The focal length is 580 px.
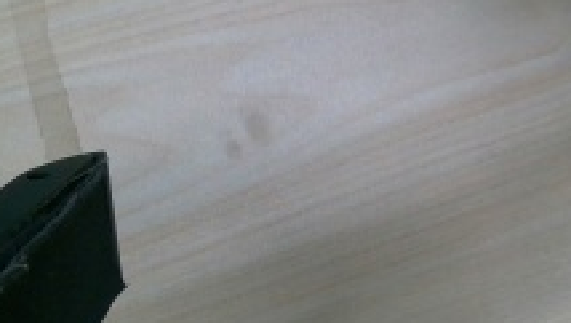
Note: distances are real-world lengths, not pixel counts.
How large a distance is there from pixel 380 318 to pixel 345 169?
4.0 centimetres

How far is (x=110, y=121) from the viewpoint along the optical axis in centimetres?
16.8

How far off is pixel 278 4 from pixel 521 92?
0.246ft

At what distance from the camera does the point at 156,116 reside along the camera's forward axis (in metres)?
0.167

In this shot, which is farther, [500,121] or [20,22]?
[20,22]

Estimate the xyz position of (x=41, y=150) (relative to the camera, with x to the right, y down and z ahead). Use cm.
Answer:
(-6.7, -0.3, 16.8)

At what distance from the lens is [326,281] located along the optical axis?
15.3 cm

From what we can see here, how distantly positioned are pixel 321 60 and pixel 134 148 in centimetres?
5.8

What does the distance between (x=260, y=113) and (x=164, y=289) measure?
54mm

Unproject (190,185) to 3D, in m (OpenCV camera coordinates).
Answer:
(-0.025, 0.006, 0.162)

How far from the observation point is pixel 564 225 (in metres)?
0.149

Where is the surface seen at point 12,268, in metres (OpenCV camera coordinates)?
(-0.031, 0.012, 0.070)

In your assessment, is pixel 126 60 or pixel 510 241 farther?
pixel 126 60

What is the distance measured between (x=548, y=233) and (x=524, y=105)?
0.036 m

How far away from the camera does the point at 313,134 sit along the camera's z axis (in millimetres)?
161

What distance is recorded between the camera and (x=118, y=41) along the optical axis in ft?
0.567

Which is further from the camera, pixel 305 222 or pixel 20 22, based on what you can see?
pixel 20 22

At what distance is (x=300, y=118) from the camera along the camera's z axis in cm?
16.3

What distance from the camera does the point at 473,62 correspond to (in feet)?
0.528

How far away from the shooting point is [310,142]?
16.1cm

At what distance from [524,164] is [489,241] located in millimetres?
24
